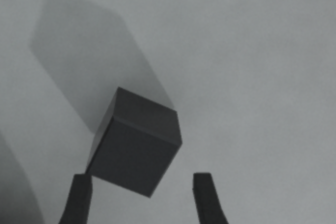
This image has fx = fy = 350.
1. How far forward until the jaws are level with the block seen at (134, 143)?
0.6 in
